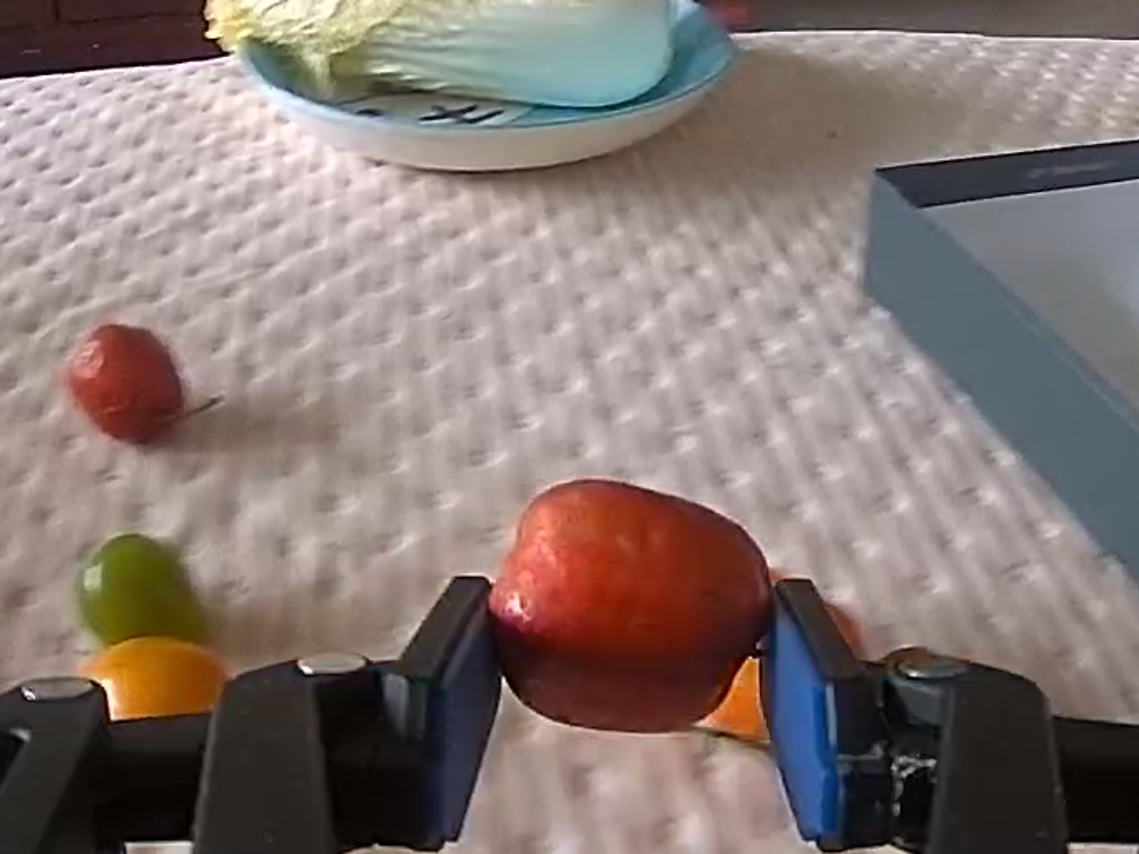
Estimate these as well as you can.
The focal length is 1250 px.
Operator: Is the napa cabbage nearer the camera than the red apple, or is it the reverse?
1. the red apple 2. the napa cabbage
Robot: 1
Operator: From the camera's point of view, is the small red fruit at (124, 383) or the green fruit at (132, 587) farther away?
1. the green fruit 2. the small red fruit
Robot: 2
Operator: Tell me how wide the red apple is.
1. 3.2 cm 2. 5.7 cm 3. 1.0 cm 4. 1.8 cm
Robot: 1
